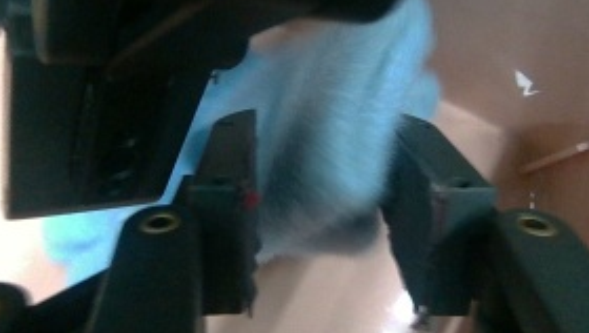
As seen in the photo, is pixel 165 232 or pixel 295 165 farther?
pixel 295 165

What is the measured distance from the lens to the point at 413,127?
9.5 centimetres

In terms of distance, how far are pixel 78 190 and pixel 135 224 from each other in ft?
0.127

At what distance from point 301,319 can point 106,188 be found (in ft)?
0.268

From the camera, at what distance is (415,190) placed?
81mm

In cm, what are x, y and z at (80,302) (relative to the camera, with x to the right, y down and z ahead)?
(-3.0, 1.9, 6.3)

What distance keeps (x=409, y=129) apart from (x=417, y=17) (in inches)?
1.02

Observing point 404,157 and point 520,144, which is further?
point 520,144

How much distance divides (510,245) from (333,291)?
9.3cm

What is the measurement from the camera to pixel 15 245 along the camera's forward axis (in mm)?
164

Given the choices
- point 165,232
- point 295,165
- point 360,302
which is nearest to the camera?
point 165,232

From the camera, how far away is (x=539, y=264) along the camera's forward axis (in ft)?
0.208

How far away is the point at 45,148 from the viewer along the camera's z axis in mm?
90

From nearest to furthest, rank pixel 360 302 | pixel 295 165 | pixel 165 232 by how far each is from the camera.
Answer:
1. pixel 165 232
2. pixel 295 165
3. pixel 360 302

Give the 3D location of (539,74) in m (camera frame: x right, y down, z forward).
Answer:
(0.066, -0.025, 0.124)

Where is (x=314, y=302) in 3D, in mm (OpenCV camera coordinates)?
(6, 44, 154)

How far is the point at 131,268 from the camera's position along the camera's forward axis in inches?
2.38

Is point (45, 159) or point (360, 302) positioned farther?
point (360, 302)

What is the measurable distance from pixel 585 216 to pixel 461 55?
0.185 ft

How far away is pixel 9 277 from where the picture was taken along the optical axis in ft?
0.532

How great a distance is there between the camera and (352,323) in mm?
152

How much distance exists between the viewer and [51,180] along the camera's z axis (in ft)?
0.315
